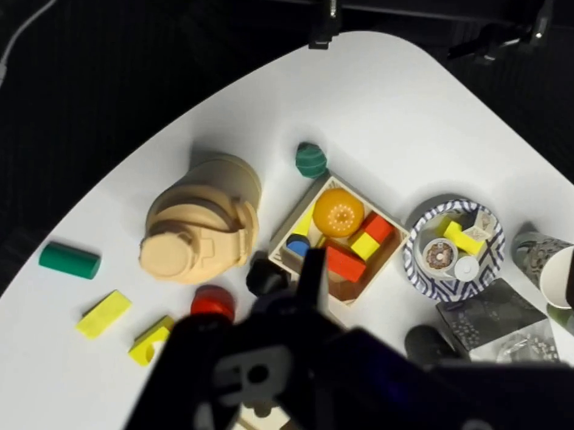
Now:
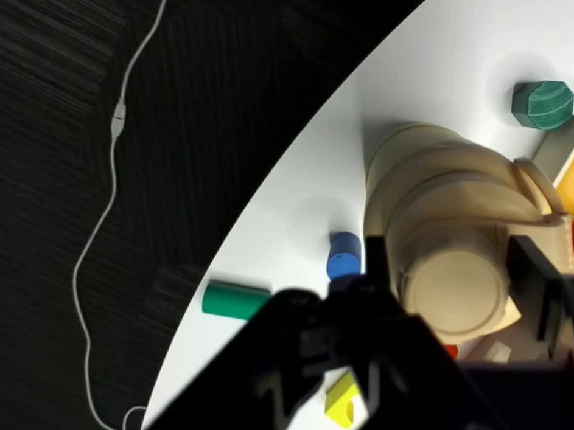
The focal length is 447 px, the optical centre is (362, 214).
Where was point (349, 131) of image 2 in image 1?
[180, 152]
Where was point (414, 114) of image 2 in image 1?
[228, 149]
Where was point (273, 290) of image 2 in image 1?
[102, 256]
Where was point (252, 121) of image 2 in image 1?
[137, 108]
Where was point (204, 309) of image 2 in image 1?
[40, 262]
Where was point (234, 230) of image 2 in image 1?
[78, 207]
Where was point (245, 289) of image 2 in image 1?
[79, 253]
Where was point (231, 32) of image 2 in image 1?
[130, 25]
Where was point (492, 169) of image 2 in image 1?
[218, 200]
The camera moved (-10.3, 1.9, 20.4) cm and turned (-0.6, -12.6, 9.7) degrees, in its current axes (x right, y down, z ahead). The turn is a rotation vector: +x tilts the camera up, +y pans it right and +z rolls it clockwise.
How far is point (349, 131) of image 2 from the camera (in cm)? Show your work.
In image 1: (180, 152)
Lens distortion: small
With the camera's turn undone = (180, 152) rotated by (0.6, 12.6, -9.7) degrees = (279, 173)
Shift in x = 279 - 349 = -70 px
Pixels from centre = 279 - 362 = -83 px
Depth = (focal length * move right - pixels from centre * move ahead) / shift = (447 * (-10.3) - (-83) * 20.4) / (-70) = (-4604.1 - (-1693.2)) / (-70) = -2910.9 / (-70) = 41.6 cm
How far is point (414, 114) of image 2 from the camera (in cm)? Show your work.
In image 1: (228, 149)
Lens distortion: small
With the camera's turn undone = (228, 149) rotated by (0.6, 12.6, -9.7) degrees = (321, 162)
Shift in x = 321 - 414 = -93 px
Pixels from centre = 321 - 362 = -41 px
Depth = (focal length * move right - pixels from centre * move ahead) / shift = (447 * (-10.3) - (-41) * 20.4) / (-93) = (-4604.1 - (-836.4)) / (-93) = -3767.7 / (-93) = 40.5 cm
